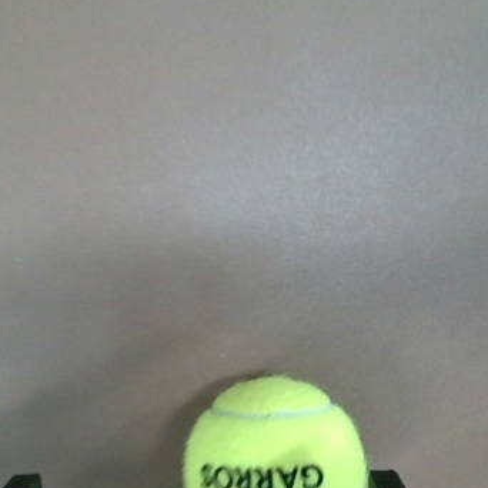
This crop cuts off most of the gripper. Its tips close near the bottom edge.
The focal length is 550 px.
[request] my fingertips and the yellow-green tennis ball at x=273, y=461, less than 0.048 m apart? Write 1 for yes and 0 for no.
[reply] 1
